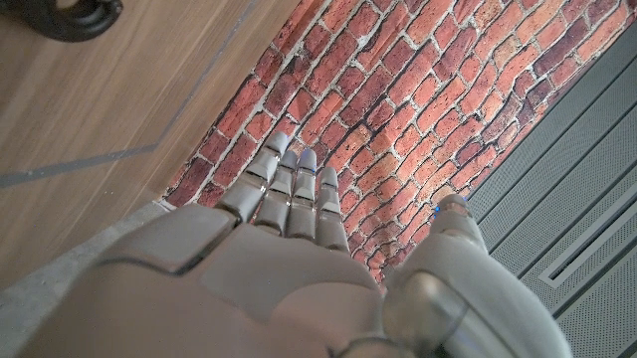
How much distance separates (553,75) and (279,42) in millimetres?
947

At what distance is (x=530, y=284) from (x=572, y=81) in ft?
2.92

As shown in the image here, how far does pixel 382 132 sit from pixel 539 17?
607 mm

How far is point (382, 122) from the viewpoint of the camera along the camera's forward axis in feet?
2.36

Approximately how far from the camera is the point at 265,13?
466 mm

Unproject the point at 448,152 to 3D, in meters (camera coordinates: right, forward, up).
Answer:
(0.450, 0.790, 0.113)

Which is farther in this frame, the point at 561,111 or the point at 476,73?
the point at 561,111

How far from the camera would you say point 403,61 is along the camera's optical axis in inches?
26.12

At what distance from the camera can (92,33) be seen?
6.46 inches

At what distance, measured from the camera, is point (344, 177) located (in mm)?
812

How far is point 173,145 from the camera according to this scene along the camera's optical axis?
1.665 ft

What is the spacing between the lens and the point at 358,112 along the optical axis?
709mm

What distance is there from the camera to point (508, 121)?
2.514 ft

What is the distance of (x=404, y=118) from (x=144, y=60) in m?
0.67

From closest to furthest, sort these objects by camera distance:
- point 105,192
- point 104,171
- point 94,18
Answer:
point 94,18 < point 104,171 < point 105,192

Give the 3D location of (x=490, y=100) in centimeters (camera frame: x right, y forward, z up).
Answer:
(56.0, 73.8, 26.5)

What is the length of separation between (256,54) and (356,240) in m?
0.70

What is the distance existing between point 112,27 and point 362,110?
605mm

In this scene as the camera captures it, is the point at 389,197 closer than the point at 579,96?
Yes

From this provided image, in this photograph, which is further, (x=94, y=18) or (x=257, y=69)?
(x=257, y=69)

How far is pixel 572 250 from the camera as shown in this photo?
1.08m

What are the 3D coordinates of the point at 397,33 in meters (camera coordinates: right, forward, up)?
(0.219, 0.645, 0.414)

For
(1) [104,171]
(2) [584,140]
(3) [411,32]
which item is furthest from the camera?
(2) [584,140]
